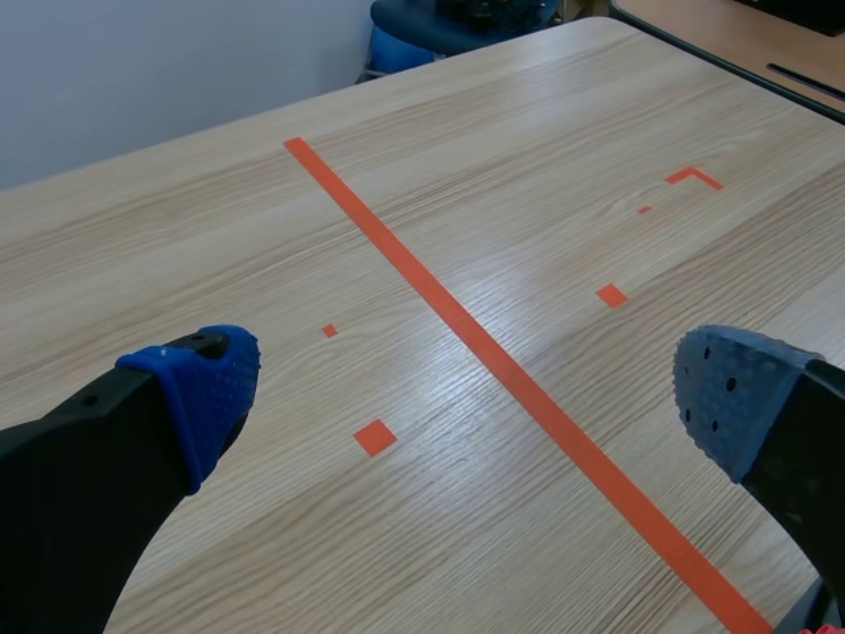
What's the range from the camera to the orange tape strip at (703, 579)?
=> about 27.8 centimeters
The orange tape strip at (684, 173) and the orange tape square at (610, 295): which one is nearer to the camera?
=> the orange tape square
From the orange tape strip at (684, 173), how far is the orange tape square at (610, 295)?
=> about 20.2 centimeters
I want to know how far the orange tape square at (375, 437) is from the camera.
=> about 32.0 centimeters
